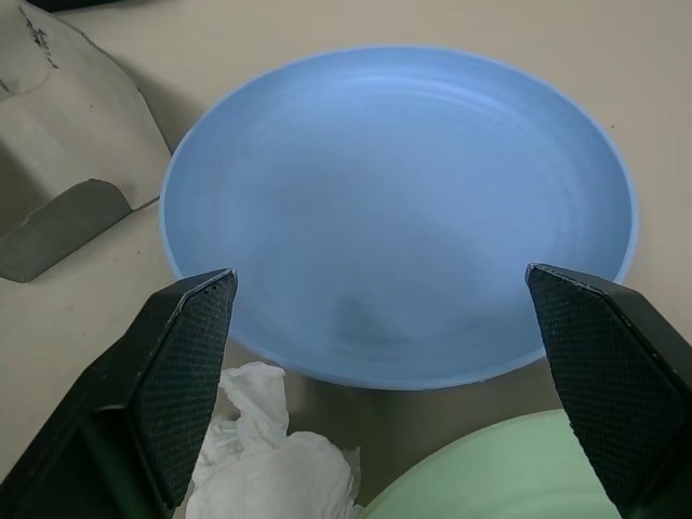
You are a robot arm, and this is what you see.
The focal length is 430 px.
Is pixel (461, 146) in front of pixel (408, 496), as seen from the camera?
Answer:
no
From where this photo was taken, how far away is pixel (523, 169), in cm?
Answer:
approx. 21.0 cm
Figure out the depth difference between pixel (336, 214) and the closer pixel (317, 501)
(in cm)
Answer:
approx. 8.6 cm
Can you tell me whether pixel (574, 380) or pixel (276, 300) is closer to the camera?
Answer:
pixel (574, 380)
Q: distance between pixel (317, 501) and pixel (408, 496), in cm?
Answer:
approx. 2.4 cm
